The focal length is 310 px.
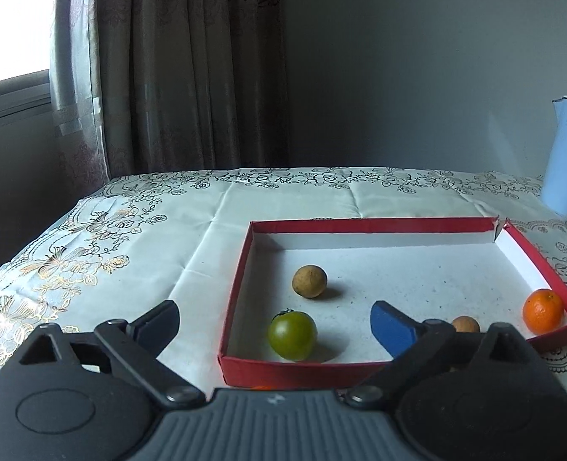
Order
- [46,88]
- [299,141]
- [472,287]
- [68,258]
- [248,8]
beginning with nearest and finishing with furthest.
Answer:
[472,287]
[68,258]
[46,88]
[248,8]
[299,141]

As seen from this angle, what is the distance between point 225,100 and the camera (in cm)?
89.7

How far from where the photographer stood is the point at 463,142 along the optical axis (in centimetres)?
97.8

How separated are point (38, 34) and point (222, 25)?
54.1 centimetres

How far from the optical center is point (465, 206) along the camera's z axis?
44.9 cm

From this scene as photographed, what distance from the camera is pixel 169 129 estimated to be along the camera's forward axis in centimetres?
73.5

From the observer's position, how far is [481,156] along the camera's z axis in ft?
3.142

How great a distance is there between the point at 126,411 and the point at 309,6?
1359mm

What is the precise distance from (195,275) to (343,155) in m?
1.050

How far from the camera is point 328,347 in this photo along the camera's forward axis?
0.738ft

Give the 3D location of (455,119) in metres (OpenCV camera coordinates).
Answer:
(0.622, -0.397, 0.961)

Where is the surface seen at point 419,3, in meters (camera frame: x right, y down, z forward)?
(0.502, -0.820, 0.841)

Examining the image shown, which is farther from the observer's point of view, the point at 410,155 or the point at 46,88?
the point at 410,155

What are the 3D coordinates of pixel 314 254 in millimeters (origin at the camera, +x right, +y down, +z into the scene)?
(34, 25, 339)

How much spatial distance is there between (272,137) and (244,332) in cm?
114.9

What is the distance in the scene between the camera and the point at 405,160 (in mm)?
1123

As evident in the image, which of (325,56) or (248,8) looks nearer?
(248,8)

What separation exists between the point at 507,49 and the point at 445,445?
122.5 cm

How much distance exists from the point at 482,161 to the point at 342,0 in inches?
31.82

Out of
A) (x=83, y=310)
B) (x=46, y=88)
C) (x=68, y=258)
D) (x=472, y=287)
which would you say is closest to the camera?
(x=83, y=310)

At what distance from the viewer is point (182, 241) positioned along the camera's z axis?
14.60 inches

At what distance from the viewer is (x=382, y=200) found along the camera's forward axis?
470mm

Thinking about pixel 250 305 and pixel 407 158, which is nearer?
pixel 250 305
